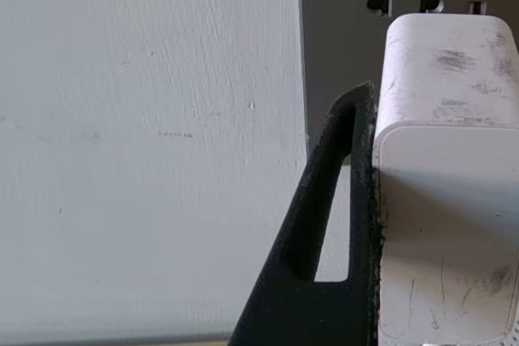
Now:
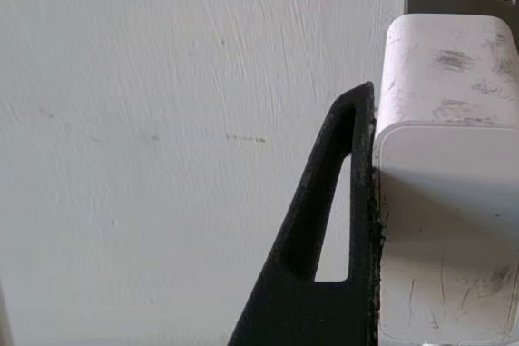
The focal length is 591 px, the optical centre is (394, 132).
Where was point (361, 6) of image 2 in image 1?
[267, 21]
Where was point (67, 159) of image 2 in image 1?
[17, 157]
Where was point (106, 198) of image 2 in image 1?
[54, 191]
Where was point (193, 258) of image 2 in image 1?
[134, 243]
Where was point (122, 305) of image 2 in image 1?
[71, 289]
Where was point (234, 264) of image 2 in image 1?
[171, 248]
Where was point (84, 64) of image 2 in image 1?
[31, 73]
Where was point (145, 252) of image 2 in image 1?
[91, 238]
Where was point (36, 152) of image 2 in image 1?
out of view
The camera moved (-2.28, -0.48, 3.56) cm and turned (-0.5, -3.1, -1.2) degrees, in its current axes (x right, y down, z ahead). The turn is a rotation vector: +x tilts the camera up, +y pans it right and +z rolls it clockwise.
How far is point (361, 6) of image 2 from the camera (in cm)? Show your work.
Match in image 1: (267, 21)
Lens distortion: small
Without the rotation = (267, 21) rotated by (0.5, 3.1, 1.2) degrees = (302, 15)
Shift in x = 302 − 361 = -59 px
Pixels from centre = 302 − 394 = -92 px
Depth = (focal length × move right − pixels from centre × move ahead) ÷ shift = (591 × (-2.28) − (-92) × 3.56) ÷ (-59) = (-1347.48 − (-327.52)) ÷ (-59) = -1019.96 ÷ (-59) = 17.3 cm
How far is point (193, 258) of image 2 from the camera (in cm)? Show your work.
Match in image 1: (134, 243)
Lens distortion: small
Without the rotation = (134, 243) rotated by (0.5, 3.1, 1.2) degrees = (170, 230)
Shift in y = 230 − 258 = -28 px
Pixels from centre = 230 − 132 = 98 px
Depth = (focal length × move down − pixels from centre × move ahead) ÷ shift = (591 × (-0.48) − 98 × 3.56) ÷ (-28) = (-283.68 − 348.88) ÷ (-28) = -632.56 ÷ (-28) = 22.6 cm
